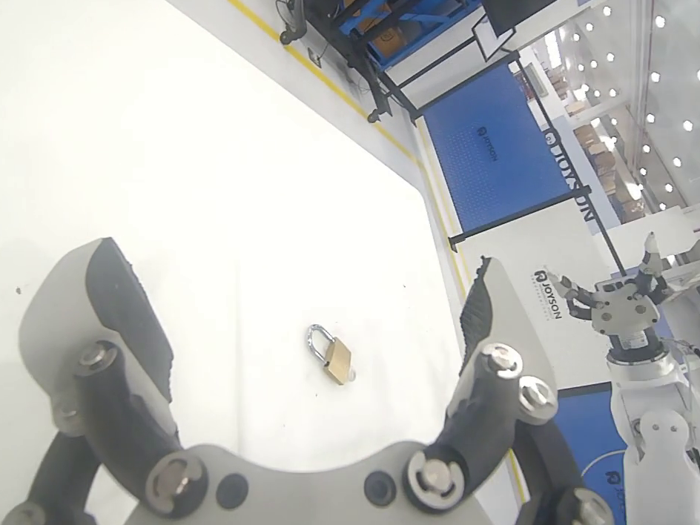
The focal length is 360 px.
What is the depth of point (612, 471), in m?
2.285
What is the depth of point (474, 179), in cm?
333.6
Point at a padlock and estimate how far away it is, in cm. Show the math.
Position in the image: (336, 357)
Endpoints: (312, 326), (351, 381)
Span in pixels = sqrt((351 - 312)**2 + (381 - 326)**2) = 67 px
True span ~ 8.6 cm
Depth = focal length * true span / span in pixels = 360 * 8.6 / 67 = 46.2 cm
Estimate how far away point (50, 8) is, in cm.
29.7
